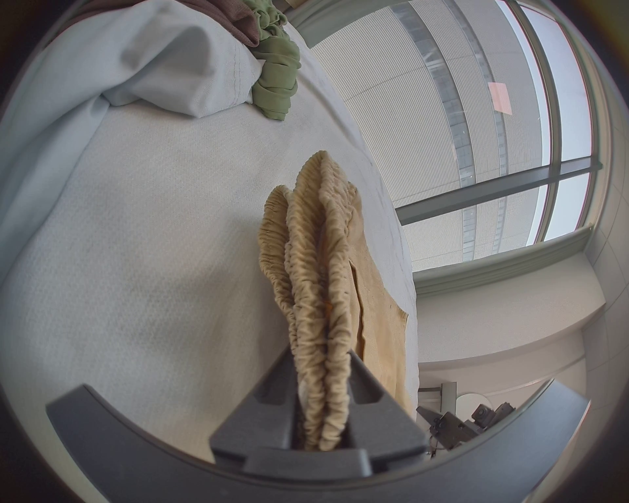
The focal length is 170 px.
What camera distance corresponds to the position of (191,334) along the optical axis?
2.65 inches

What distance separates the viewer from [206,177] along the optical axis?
91mm

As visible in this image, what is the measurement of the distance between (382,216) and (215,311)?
566 mm

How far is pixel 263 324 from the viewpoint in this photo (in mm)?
104

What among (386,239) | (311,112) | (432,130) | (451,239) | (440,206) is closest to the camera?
(311,112)

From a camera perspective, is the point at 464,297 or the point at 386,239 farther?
the point at 464,297

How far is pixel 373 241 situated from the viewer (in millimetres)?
357

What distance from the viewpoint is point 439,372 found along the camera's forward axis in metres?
1.49

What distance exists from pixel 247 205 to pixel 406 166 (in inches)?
51.14

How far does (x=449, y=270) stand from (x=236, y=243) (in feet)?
6.35

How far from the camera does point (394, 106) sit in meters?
0.79

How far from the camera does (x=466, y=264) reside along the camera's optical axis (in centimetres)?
133.8

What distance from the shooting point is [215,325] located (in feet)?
0.26

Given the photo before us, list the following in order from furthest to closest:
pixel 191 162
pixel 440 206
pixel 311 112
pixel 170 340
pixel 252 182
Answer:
1. pixel 440 206
2. pixel 311 112
3. pixel 252 182
4. pixel 191 162
5. pixel 170 340

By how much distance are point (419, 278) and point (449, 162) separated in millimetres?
1121

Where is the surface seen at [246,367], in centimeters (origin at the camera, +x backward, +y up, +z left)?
(-8.5, -6.9, 4.0)

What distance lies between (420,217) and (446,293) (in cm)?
107.0

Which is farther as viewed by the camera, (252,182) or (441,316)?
(441,316)

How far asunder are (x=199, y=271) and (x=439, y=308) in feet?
7.11

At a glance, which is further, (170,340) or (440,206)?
(440,206)

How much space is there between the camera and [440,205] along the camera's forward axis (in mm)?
1108

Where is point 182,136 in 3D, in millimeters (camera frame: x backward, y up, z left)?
(-77, 73, 84)

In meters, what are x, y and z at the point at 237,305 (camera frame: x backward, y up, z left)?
(-0.092, -0.031, 0.045)
